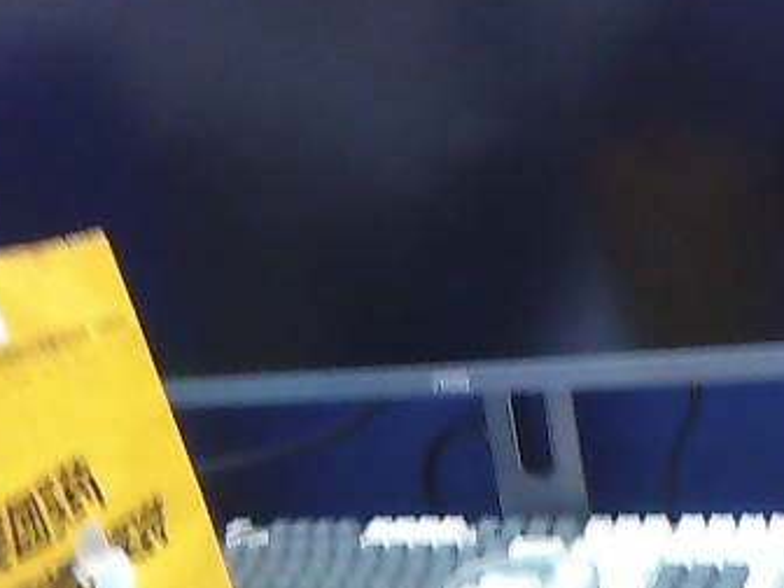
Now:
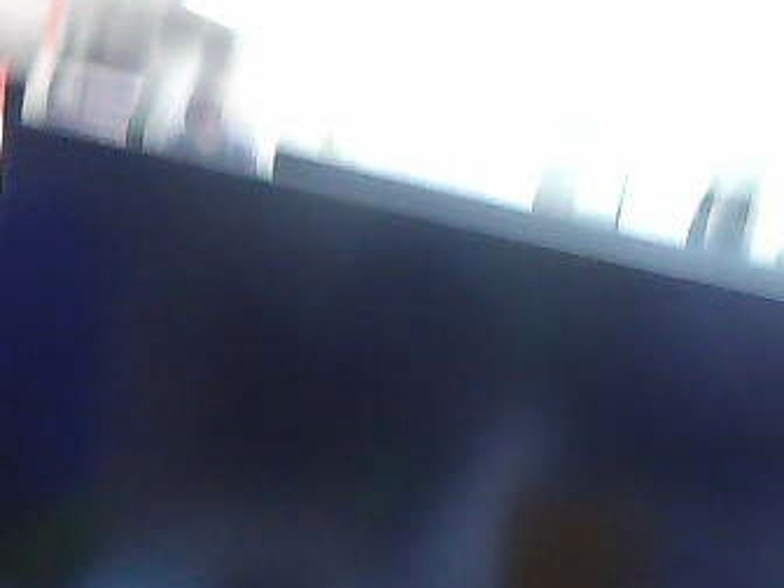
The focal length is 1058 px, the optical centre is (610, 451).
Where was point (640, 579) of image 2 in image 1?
[725, 11]
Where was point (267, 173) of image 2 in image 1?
out of view
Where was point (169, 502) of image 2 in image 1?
[194, 176]
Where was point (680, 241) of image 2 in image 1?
out of view
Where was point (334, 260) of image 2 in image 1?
out of view
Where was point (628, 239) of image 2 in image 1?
out of view
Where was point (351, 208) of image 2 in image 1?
out of view
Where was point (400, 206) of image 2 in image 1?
out of view
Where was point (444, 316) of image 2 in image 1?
out of view
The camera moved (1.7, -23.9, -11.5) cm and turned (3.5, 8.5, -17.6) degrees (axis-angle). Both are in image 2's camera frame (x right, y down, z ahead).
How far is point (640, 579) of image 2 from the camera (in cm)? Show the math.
Match in image 1: (725, 11)
Lens distortion: small
Without the rotation = (725, 11) rotated by (-3.5, -8.5, 17.6) degrees = (683, 119)
Disparity in y = 119 - 579 = -460 px
Pixels from centre = 119 - 451 = -332 px
Depth = (focal length × move down - pixels from centre × move ahead) / disparity = (1058 × (-23.9) - (-332) × (-11.5)) / (-460) = (-25286.2 - 3818) / (-460) = -29104.2 / (-460) = 63.3 cm
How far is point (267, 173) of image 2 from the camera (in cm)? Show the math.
Match in image 1: out of view, so can't triangulate
Depth by eye ≈ 64.3 cm
